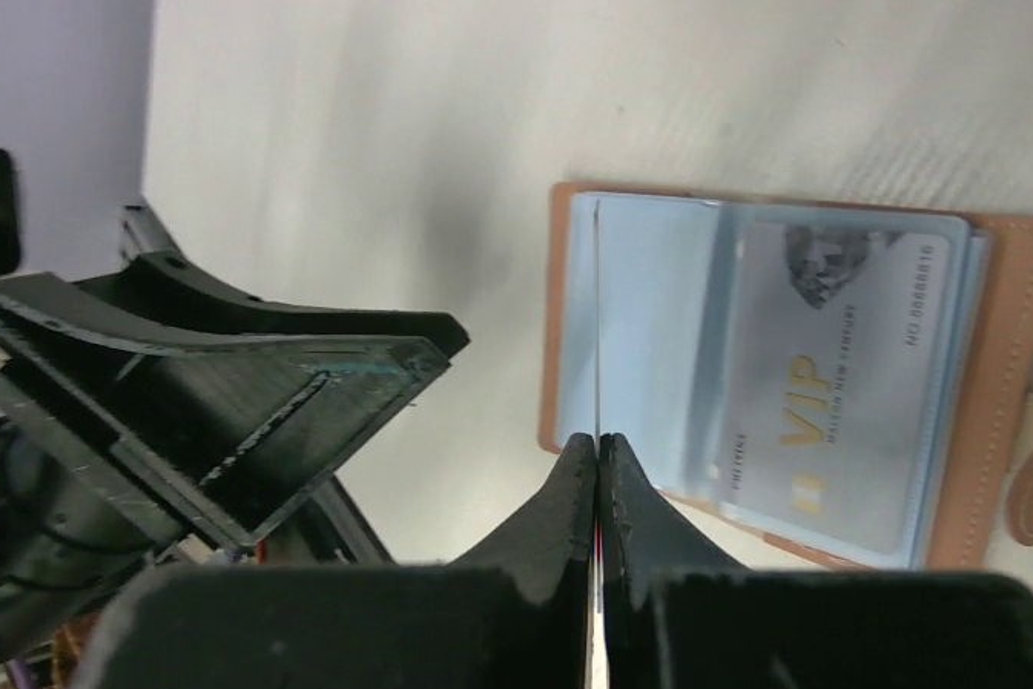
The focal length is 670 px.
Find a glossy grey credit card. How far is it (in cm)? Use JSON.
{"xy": [844, 310], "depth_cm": 17.5}
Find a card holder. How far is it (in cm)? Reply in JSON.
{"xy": [1003, 456], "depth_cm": 16.1}
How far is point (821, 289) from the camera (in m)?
0.178
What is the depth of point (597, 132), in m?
0.235
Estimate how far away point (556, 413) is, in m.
0.257
